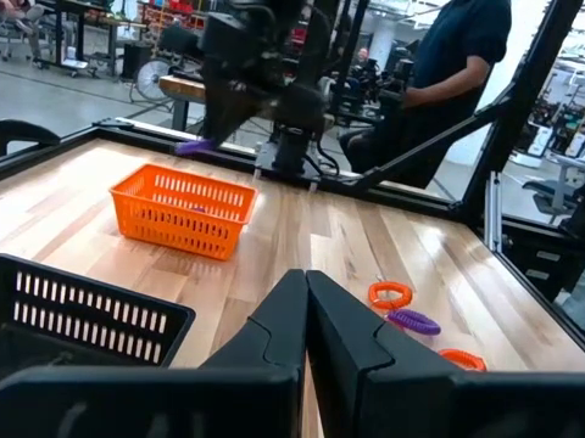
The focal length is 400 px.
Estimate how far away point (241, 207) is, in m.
0.52
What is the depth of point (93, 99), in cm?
390.4
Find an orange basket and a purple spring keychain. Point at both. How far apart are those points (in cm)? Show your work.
Orange basket: at (183, 211), depth: about 41.8 cm
Purple spring keychain: at (411, 320), depth: about 39.7 cm
Offset in the image plane: about 25.9 cm
Depth offset = 41.8 - 39.7 = 2.1 cm
Total distance = sqrt(offset in the image plane^2 + depth offset^2) = sqrt(25.9^2 + 2.1^2) = 26.0 cm
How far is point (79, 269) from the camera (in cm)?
37.9
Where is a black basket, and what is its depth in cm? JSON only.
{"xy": [18, 315], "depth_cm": 29.3}
